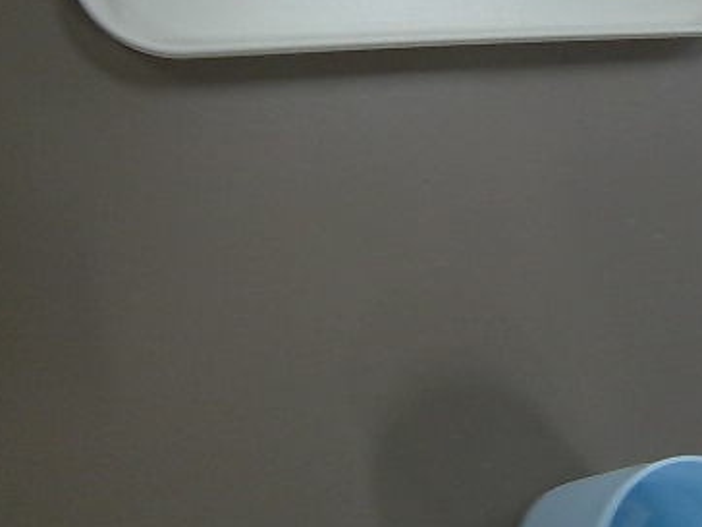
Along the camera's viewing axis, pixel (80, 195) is 32 centimetres out.
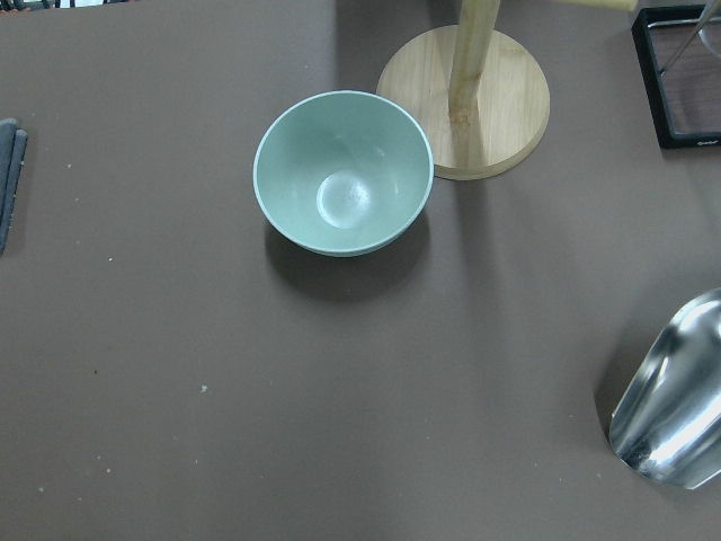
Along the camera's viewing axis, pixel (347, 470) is 38 centimetres out.
